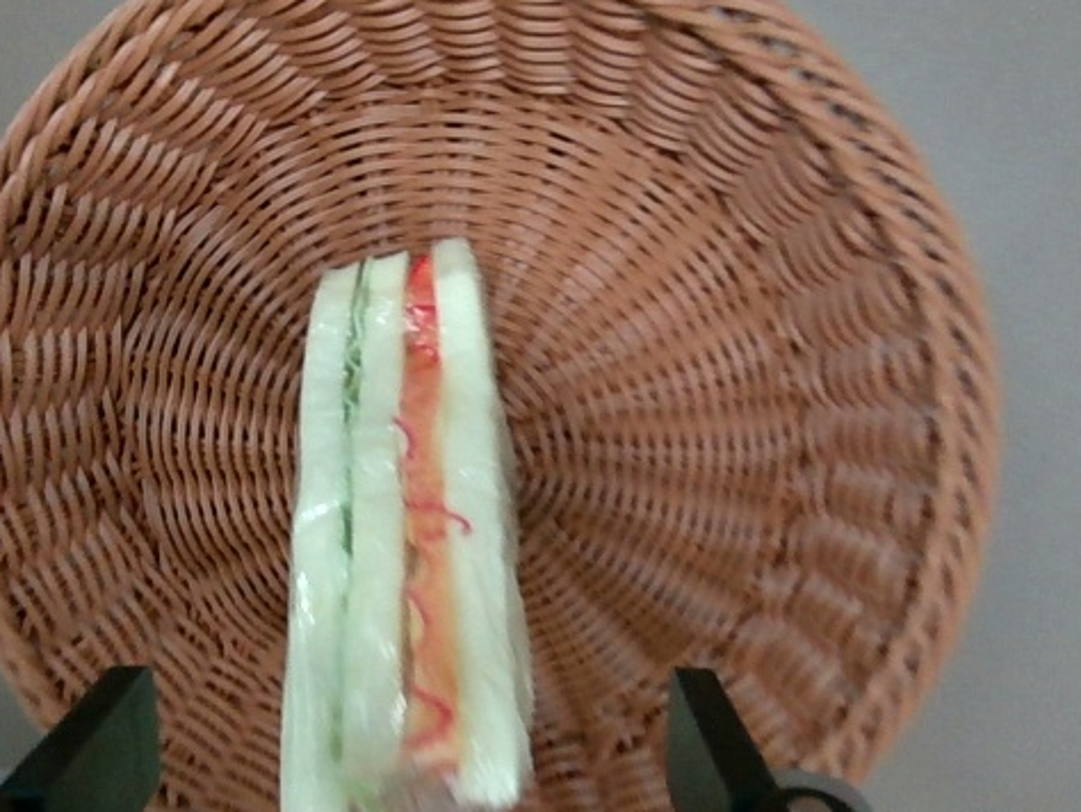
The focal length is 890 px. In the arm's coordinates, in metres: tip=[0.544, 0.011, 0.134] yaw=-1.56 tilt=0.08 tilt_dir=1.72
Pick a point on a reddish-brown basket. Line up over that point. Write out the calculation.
Reddish-brown basket: pixel (776, 297)
Where the gripper would land: (440, 611)
Gap right in the picture ≈ 0.093 m
Gap up in the picture ≈ 0.062 m
Picture right, in the arm's axes = (cos(yaw), sin(yaw)) = (cos(-1.56), sin(-1.56)) = (0.011, -1.000)
Picture up, in the arm's axes = (-sin(yaw), cos(yaw)) = (1.000, 0.011)
Move = gap right * picture right + gap up * picture up = 0.093 * (0.011, -1.000) + 0.062 * (1.000, 0.011) = (0.063, -0.092) m
New position = tip + move = (0.544, 0.011) + (0.063, -0.092) = (0.607, -0.081) m
Distance to move = sqrt(0.063^2 + (-0.092)^2) = 0.112 m
Lined up already (within 0.02 m)? 0.112 >= 0.02, so no
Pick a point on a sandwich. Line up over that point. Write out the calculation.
Sandwich: pixel (400, 594)
Where the gripper would land: (440, 611)
Gap right in the picture ≈ -0.009 m
Gap up in the picture ≈ 0.003 m
Picture right, in the arm's axes = (cos(yaw), sin(yaw)) = (cos(-1.56), sin(-1.56)) = (0.011, -1.000)
Picture up, in the arm's axes = (-sin(yaw), cos(yaw)) = (1.000, 0.011)
Move = gap right * picture right + gap up * picture up = -0.009 * (0.011, -1.000) + 0.003 * (1.000, 0.011) = (0.003, 0.009) m
New position = tip + move = (0.544, 0.011) + (0.003, 0.009) = (0.547, 0.020) m
Distance to move = sqrt(0.003^2 + 0.009^2) = 0.009 m
Lined up already (within 0.02 m)? 0.009 < 0.02, so yes
